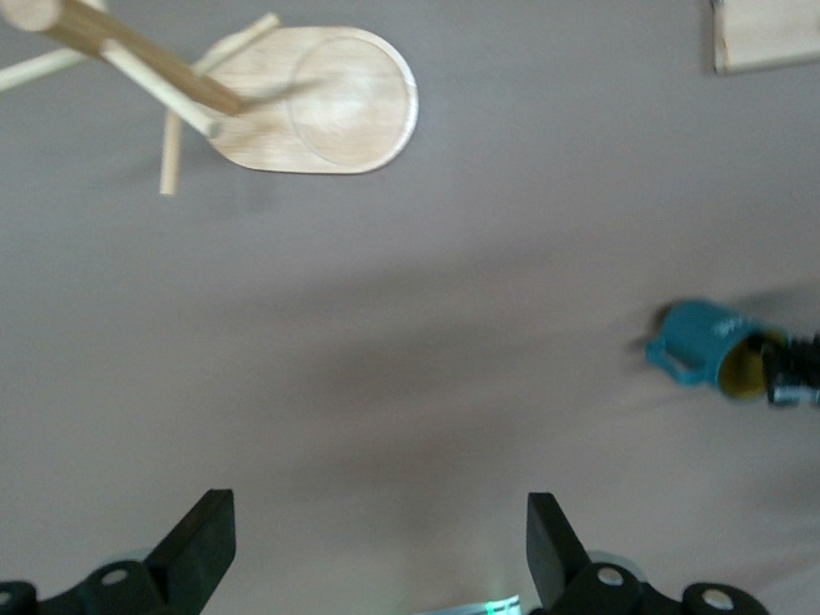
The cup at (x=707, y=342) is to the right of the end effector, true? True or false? True
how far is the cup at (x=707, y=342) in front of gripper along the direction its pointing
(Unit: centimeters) About 31.9 centimeters
